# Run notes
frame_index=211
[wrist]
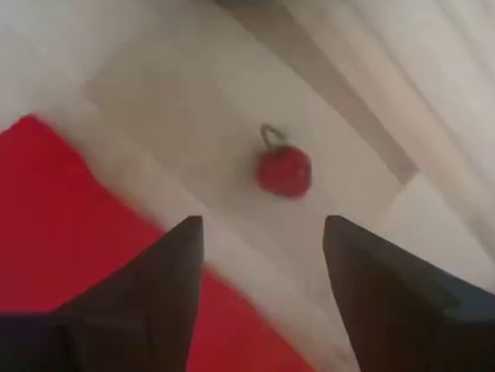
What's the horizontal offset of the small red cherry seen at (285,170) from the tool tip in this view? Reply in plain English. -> It comes to 1.3 cm right.
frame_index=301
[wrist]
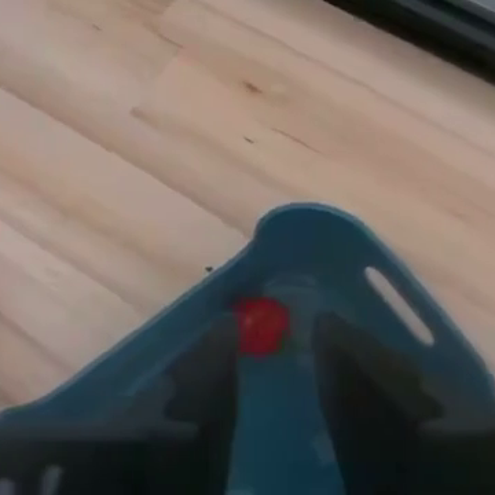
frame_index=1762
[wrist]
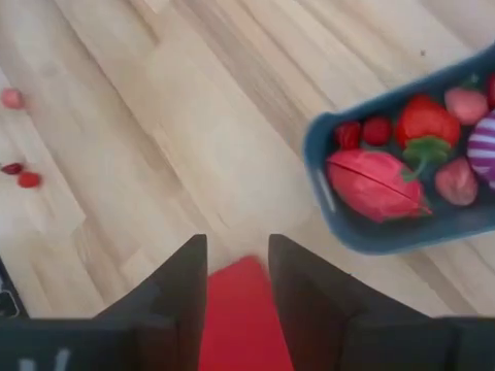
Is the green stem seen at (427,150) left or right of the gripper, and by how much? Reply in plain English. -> Close to 13.5 cm right.
